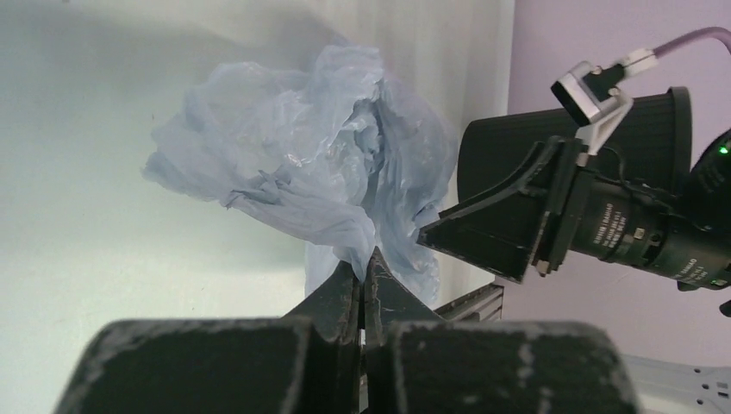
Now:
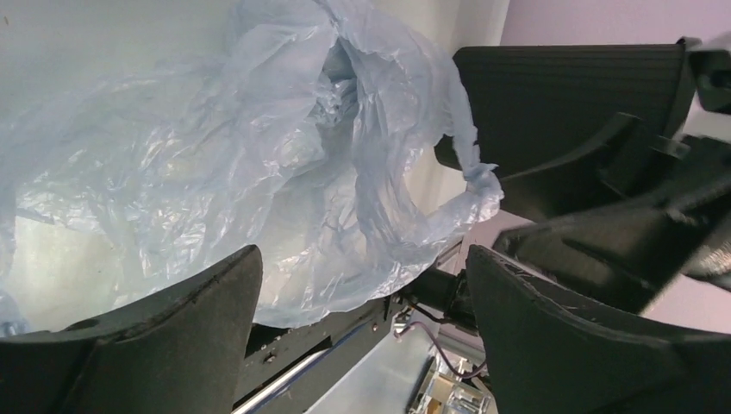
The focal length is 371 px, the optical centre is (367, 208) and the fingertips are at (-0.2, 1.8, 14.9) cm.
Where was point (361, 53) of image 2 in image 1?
[390, 117]
